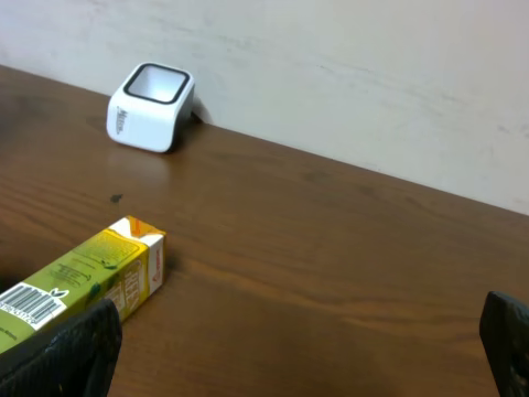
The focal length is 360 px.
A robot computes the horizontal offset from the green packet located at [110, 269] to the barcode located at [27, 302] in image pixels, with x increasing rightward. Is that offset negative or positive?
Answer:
negative
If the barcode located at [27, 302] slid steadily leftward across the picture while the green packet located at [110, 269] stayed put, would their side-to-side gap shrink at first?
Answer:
no
